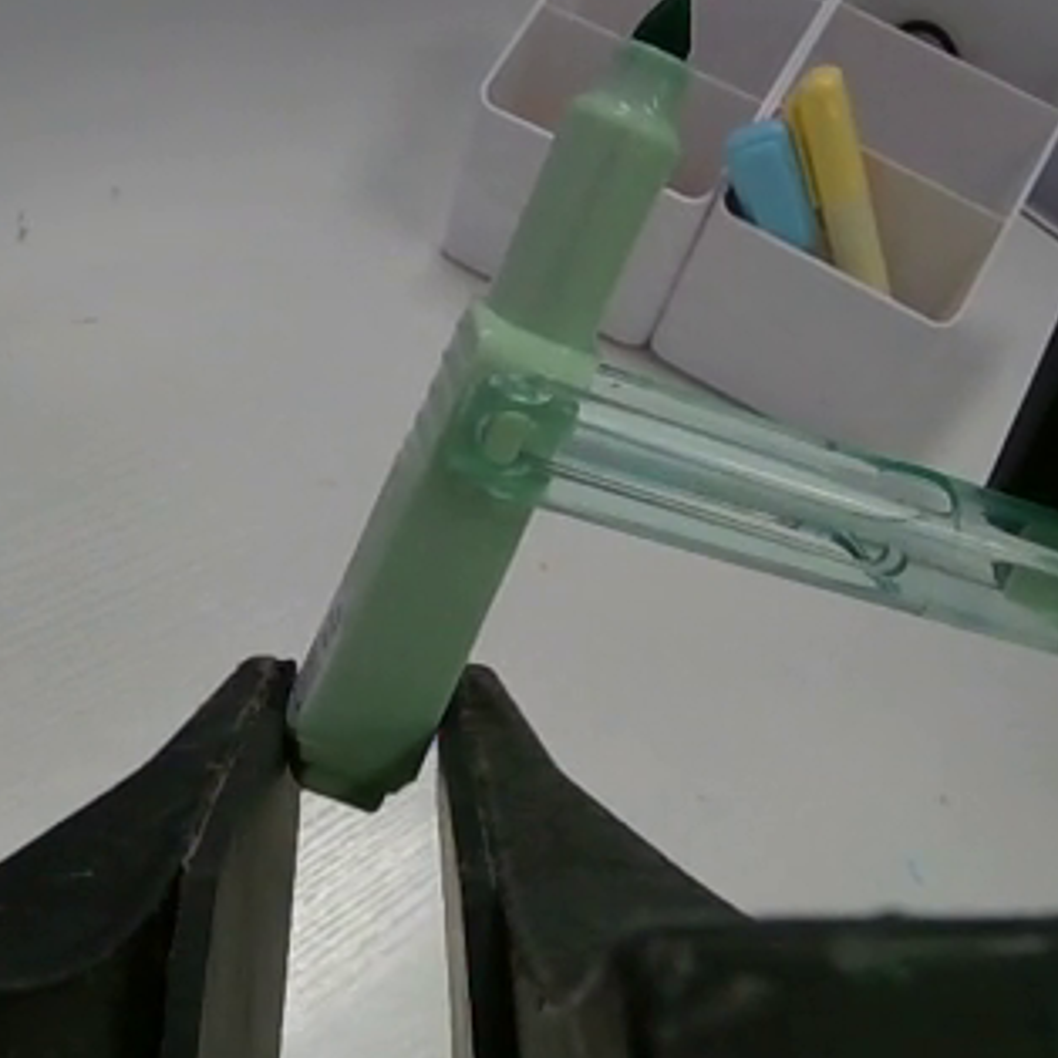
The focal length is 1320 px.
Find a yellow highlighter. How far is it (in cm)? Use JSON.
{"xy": [820, 106], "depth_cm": 43.1}
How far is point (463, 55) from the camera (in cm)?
63.0
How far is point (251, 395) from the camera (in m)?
0.448
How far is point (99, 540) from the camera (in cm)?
39.4
